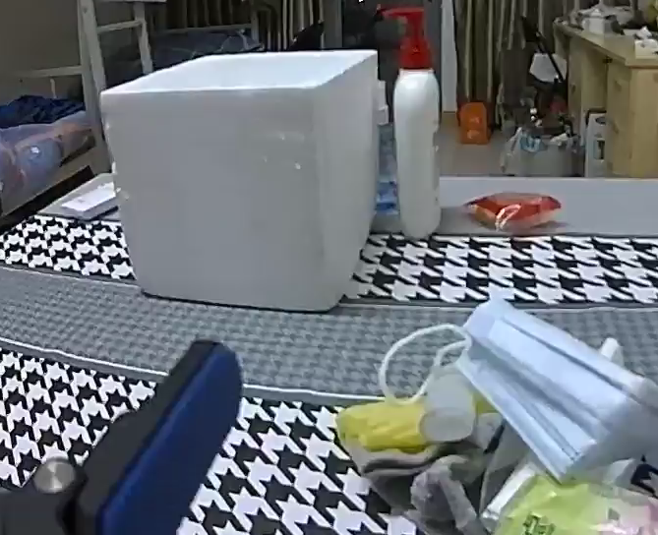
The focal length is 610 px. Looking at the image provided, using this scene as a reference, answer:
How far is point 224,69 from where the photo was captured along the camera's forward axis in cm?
51.3

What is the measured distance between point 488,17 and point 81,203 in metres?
3.47

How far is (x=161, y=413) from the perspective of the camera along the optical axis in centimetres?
9.4

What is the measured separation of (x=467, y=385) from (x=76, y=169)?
6.762 ft

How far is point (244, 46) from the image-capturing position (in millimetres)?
3596

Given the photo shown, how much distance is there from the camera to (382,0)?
12.548 feet

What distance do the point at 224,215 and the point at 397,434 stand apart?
21.4cm

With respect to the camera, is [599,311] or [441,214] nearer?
[599,311]

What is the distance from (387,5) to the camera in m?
3.83

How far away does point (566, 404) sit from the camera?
0.695 ft

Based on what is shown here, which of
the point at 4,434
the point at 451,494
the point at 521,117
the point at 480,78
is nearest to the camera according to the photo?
the point at 451,494

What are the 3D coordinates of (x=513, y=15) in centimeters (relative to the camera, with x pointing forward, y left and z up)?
(344.8, -113.2, 159.7)

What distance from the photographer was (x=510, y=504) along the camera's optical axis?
0.698 ft

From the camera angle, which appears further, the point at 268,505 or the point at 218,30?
the point at 218,30

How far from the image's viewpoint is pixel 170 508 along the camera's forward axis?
0.09 metres

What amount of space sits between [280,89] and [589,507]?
0.29 metres

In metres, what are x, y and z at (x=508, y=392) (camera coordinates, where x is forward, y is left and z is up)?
(0.241, -0.072, -0.054)

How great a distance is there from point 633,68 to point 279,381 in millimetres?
1775

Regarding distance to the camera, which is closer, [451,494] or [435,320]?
[451,494]

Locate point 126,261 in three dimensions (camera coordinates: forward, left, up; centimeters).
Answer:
(53.2, 18.7, 0.1)

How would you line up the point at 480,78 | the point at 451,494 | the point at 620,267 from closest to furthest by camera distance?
the point at 451,494, the point at 620,267, the point at 480,78

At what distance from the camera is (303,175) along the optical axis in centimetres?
38.2

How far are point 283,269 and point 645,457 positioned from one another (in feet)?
0.85
